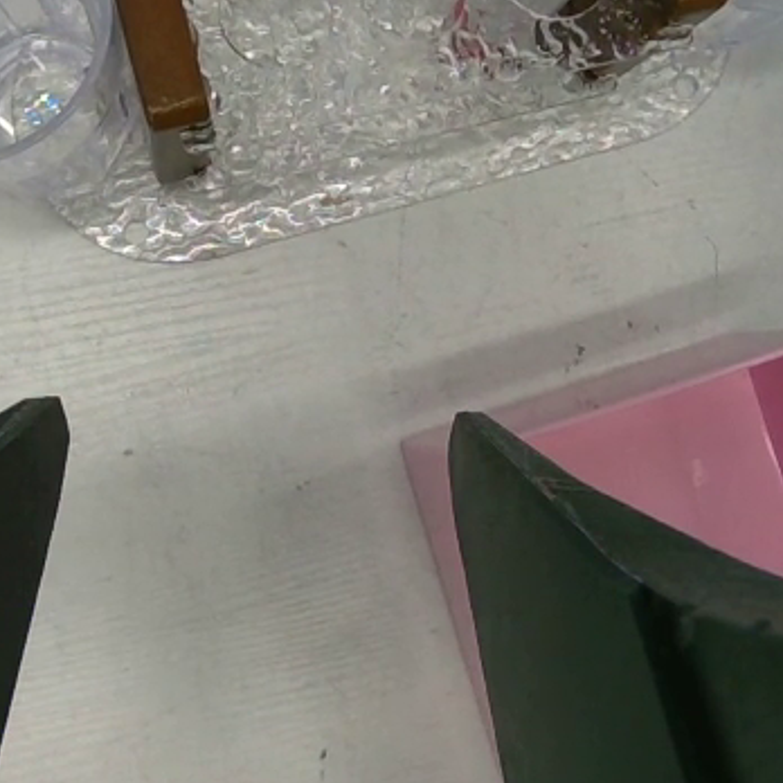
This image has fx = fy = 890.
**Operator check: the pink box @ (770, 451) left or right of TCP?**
right

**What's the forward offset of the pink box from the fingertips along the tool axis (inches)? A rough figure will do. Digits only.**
4

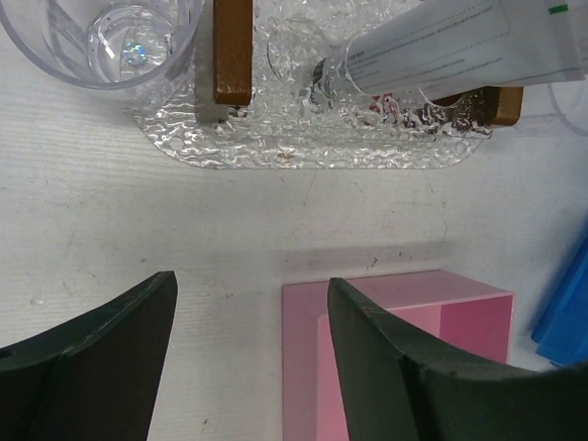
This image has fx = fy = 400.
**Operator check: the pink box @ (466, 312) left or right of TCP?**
right

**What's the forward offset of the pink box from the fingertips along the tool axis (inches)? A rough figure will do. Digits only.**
3

